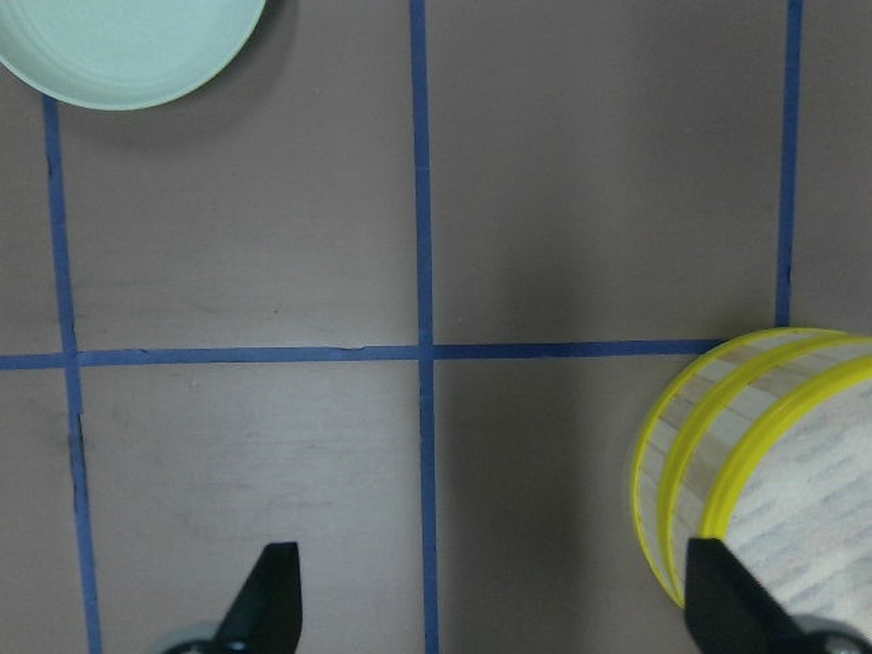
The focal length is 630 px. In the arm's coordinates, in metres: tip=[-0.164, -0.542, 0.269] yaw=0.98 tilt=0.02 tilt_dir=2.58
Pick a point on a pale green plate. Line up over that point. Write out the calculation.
Pale green plate: at (91, 53)
Where the gripper would land: (458, 379)
Offset right in the picture ≈ -0.233 m
Offset up in the picture ≈ 0.216 m
Picture right, in the arm's axes = (cos(yaw), sin(yaw)) = (cos(0.98), sin(0.98)) = (0.557, 0.830)
Picture up, in the arm's axes = (-sin(yaw), cos(yaw)) = (-0.830, 0.557)
Move = offset right * picture right + offset up * picture up = -0.233 * (0.557, 0.830) + 0.216 * (-0.830, 0.557) = (-0.309, -0.073) m
New position = tip + move = (-0.164, -0.542) + (-0.309, -0.073) = (-0.473, -0.615) m
Length of the move = sqrt((-0.309)^2 + (-0.073)^2) = 0.318 m
Lined up already (within 0.02 m)? 0.318 >= 0.02, so no
